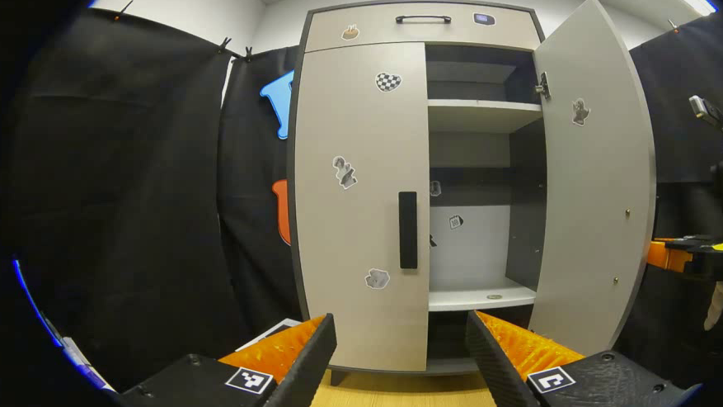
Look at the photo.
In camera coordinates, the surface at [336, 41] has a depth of 441 mm.
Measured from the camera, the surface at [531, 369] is 67 mm away.
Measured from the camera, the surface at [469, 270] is 710 mm away.
